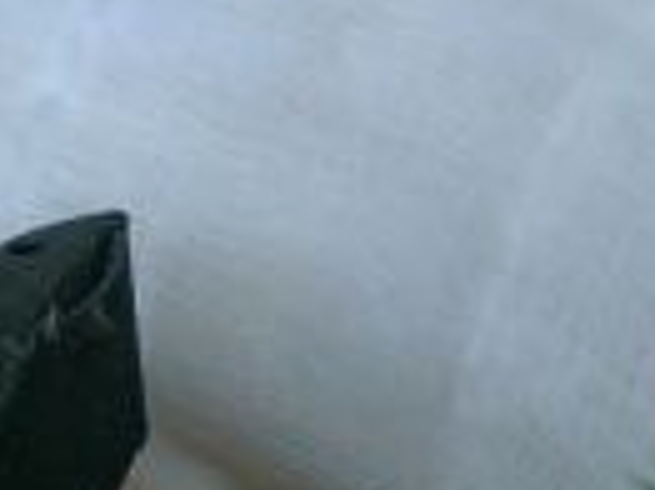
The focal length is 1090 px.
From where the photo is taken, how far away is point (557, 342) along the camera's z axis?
103 mm

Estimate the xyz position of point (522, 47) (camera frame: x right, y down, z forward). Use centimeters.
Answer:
(2.1, -2.1, 11.6)

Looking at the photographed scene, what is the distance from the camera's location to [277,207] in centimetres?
11.2

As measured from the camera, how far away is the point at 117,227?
96mm

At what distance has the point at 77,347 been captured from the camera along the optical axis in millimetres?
85

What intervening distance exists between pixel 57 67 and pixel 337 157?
0.113 feet

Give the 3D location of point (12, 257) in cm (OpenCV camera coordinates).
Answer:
(-2.5, 0.1, 9.1)

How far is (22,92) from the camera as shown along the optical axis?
12.5cm

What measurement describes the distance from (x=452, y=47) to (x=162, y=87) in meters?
0.031

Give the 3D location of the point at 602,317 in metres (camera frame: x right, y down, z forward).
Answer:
(0.027, 0.007, 0.103)

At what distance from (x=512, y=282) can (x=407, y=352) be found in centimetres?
1.2

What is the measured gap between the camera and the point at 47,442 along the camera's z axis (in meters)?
0.079

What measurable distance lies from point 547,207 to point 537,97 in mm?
13

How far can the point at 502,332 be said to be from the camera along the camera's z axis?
10.5 centimetres

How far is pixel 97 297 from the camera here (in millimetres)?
89

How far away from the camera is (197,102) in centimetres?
11.8

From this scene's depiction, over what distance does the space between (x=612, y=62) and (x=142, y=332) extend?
56 mm
